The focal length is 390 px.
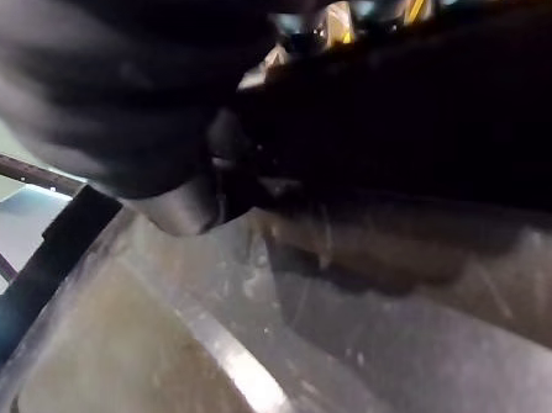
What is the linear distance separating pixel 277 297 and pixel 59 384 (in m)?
0.113

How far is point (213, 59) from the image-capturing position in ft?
0.241

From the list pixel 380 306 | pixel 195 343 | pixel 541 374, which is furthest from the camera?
pixel 195 343

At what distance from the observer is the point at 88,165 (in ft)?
0.286

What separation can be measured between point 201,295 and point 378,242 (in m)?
0.081

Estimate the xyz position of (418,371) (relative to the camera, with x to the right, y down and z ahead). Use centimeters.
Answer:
(3.7, 4.3, 9.9)

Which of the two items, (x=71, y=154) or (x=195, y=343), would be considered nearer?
(x=71, y=154)

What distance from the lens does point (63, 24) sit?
0.062 m

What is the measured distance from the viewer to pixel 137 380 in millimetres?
166

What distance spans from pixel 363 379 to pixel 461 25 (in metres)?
0.101

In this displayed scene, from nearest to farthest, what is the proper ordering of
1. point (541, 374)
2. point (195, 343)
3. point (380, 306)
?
point (541, 374), point (380, 306), point (195, 343)

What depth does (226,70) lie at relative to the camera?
0.251 feet

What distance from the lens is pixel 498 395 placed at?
0.085 meters

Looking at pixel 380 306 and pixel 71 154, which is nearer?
pixel 71 154

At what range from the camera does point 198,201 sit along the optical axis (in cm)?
11.2

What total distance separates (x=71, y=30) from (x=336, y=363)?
0.105 m

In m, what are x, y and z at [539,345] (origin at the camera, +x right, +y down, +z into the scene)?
(0.060, 0.032, 0.086)

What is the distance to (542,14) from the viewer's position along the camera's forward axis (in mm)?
90

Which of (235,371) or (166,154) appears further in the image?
(235,371)

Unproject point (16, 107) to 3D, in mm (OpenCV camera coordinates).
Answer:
(-48, -18, 75)

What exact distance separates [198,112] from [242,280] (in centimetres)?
8.8

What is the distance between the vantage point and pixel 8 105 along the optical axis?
75 millimetres
